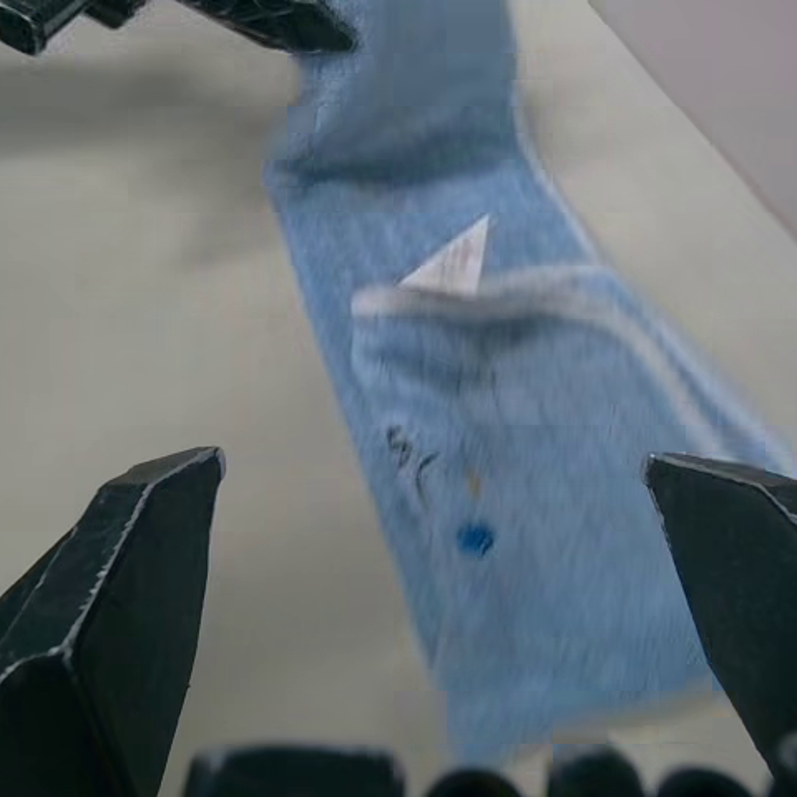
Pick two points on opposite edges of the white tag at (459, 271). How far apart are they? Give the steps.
Actual size: about 2.2 cm
Edges: (442, 249), (475, 291)
Size in the image = sqrt((475 - 442)^2 + (291 - 249)^2) = 53 px
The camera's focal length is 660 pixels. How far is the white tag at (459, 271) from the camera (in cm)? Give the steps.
Distance from the camera = focal length * actual size / size in the image = 660 * 2.2 / 53 = 27.4 cm
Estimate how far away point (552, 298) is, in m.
0.252
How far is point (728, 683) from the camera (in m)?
0.081
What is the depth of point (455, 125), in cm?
28.8
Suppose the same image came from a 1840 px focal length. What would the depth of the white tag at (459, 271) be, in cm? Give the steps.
Distance from the camera = focal length * actual size / size in the image = 1840 * 2.2 / 53 = 76.4 cm
